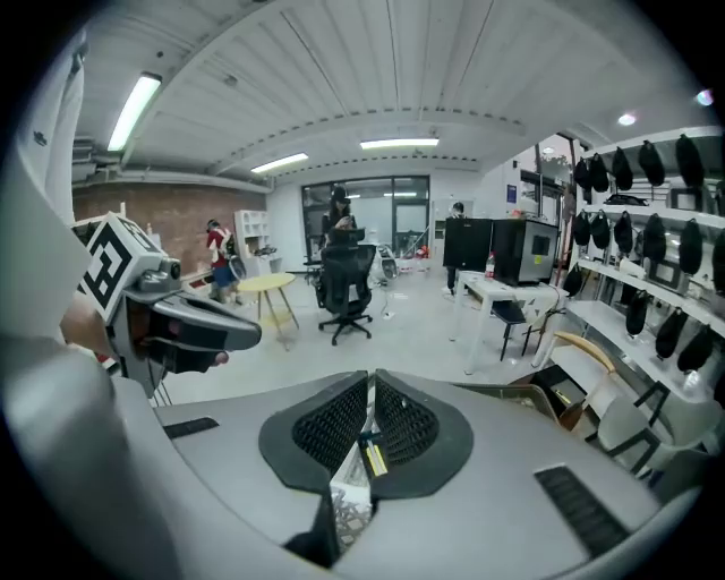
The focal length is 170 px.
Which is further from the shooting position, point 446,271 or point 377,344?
point 446,271

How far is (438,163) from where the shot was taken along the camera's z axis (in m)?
3.302

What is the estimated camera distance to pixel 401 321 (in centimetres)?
213.9

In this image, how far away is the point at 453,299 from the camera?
8.786ft

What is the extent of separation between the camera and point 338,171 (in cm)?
381.6

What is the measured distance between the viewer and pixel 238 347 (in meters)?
0.134

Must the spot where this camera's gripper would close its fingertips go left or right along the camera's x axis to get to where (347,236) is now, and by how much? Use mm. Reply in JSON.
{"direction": "left", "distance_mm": 180}

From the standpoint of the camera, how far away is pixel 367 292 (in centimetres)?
173.2

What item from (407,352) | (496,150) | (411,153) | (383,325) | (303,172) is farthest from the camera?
(303,172)

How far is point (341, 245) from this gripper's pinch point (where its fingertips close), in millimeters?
1388

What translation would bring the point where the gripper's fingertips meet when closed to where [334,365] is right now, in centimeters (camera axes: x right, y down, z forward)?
(-31.1, 65.5, 135.4)

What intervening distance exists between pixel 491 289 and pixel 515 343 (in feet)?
3.433

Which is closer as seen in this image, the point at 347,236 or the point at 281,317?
the point at 347,236

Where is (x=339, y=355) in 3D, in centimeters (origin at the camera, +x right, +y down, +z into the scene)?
(-29.7, 65.9, 158.7)

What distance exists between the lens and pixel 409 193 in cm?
389.8

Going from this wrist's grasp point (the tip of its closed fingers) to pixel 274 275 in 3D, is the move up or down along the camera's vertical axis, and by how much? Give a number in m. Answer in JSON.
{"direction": "up", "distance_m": 0.185}

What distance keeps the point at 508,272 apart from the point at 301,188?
16.167ft

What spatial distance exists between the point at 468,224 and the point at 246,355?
2498 mm

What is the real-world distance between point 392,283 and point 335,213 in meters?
2.136

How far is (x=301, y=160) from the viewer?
10.448 feet

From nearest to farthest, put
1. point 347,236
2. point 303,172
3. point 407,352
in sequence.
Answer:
point 347,236, point 407,352, point 303,172

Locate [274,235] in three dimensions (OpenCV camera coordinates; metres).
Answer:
(-2.786, -1.547, 4.516)

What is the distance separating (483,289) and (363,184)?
4.053 metres

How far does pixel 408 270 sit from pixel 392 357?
2.876m

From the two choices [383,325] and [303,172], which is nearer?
[383,325]

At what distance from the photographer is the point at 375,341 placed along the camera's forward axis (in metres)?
1.773

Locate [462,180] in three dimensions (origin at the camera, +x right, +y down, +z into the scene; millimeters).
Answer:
(2204, -2541, 3367)
